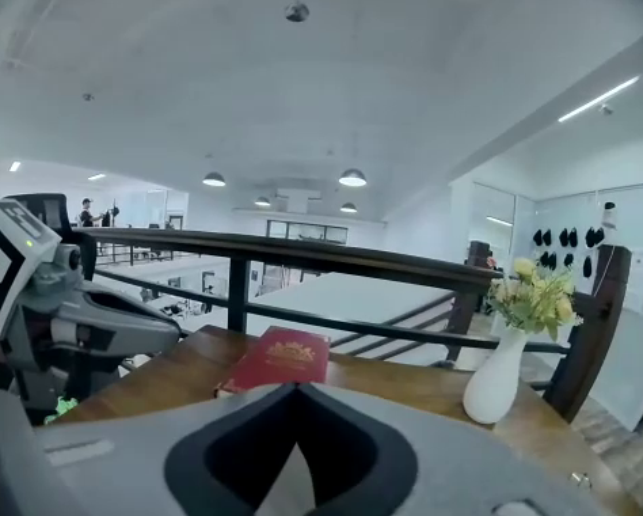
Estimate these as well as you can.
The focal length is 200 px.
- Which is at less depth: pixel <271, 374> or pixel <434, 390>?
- Between pixel <271, 374> and pixel <434, 390>, the one more in the foreground is pixel <271, 374>.
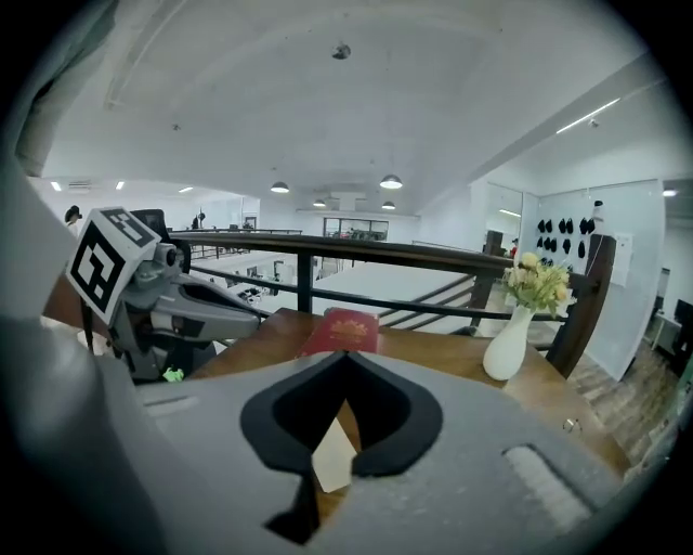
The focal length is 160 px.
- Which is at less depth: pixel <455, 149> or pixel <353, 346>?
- Between pixel <455, 149> and pixel <353, 346>, the one more in the foreground is pixel <353, 346>.
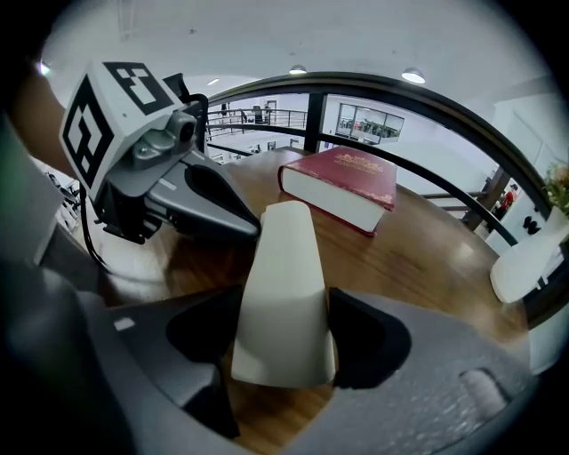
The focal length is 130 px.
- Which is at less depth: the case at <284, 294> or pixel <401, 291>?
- Between the case at <284, 294> and pixel <401, 291>, the one more in the foreground is the case at <284, 294>.
